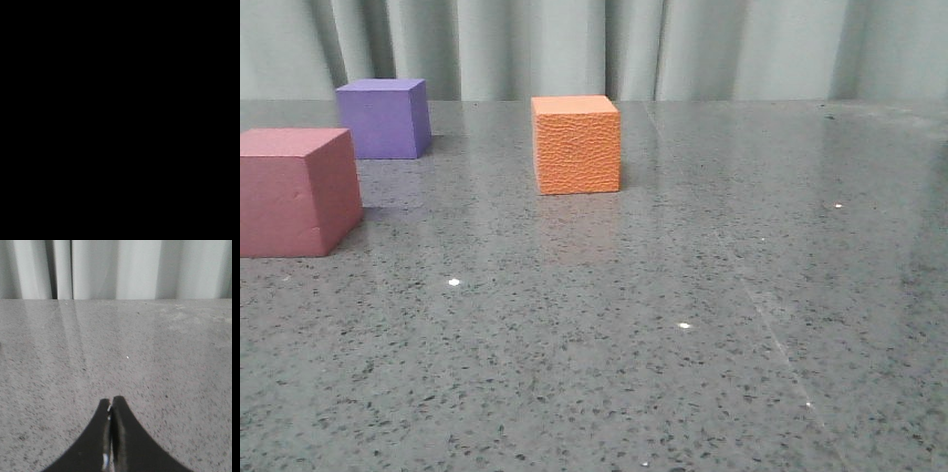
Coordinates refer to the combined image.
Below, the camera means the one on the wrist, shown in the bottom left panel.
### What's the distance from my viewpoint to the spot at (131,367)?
approximately 14.0 inches

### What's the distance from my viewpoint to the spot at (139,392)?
approximately 12.0 inches

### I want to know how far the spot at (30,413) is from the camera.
approximately 10.7 inches

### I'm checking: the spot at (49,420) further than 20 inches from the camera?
no

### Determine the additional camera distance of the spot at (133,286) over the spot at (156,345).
approximately 9.0 inches

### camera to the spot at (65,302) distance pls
approximately 25.3 inches

